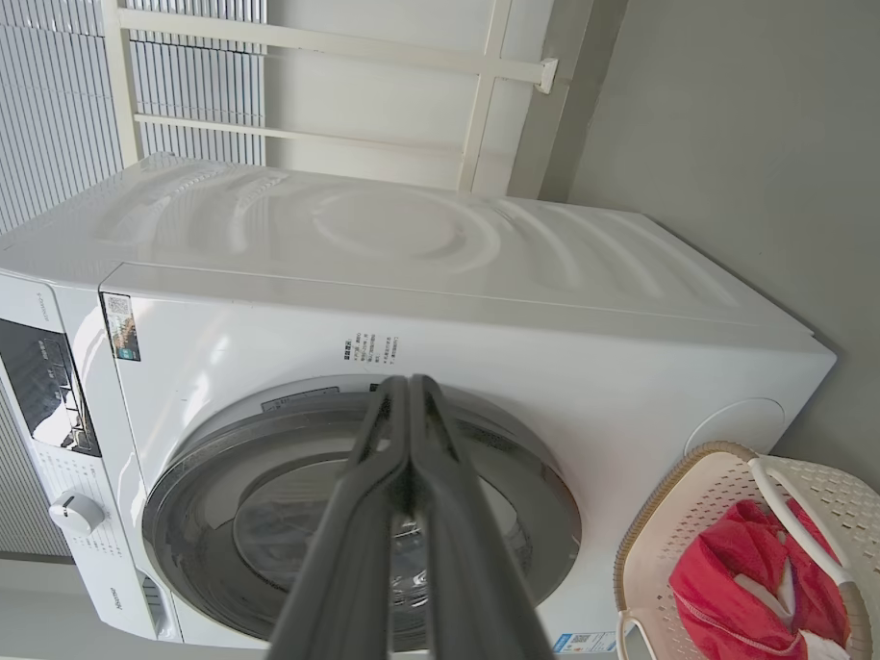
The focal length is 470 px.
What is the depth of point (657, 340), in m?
0.428
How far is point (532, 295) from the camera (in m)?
0.470
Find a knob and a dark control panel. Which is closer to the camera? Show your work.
Knob: pixel (76, 512), depth ≈ 53.8 cm
Dark control panel: pixel (44, 381), depth ≈ 45.7 cm
Compare the depths: 45.7 < 53.8
Answer: dark control panel
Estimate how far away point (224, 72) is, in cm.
113.7
